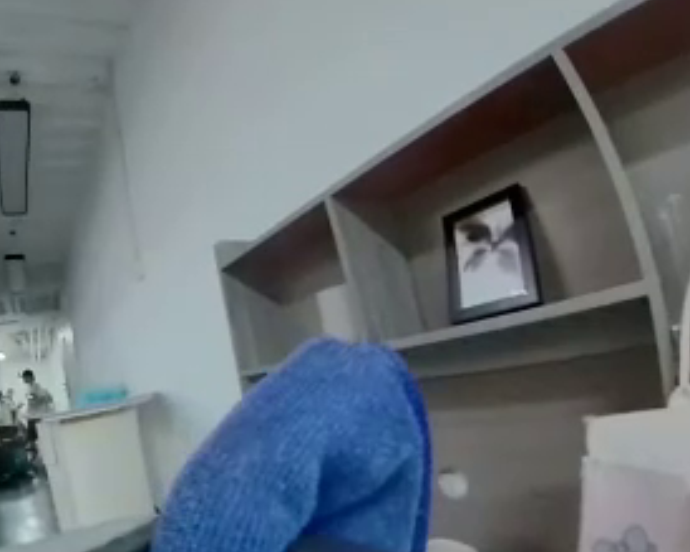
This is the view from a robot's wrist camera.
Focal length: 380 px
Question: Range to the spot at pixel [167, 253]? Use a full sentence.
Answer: In camera coordinates, the spot at pixel [167, 253] has a depth of 134.4 cm.

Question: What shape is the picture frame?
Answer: Rectangular.

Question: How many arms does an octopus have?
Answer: Eight arms.

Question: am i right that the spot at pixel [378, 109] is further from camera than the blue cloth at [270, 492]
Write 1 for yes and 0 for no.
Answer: 1

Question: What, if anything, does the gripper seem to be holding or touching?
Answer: It seems to be holding a fuzzy blue cloth.

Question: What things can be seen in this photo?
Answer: There is a blue cloth, a grey shelf unit, a black picture frame, a white wall, a pale cabinet, ceiling lights and a person in the background.

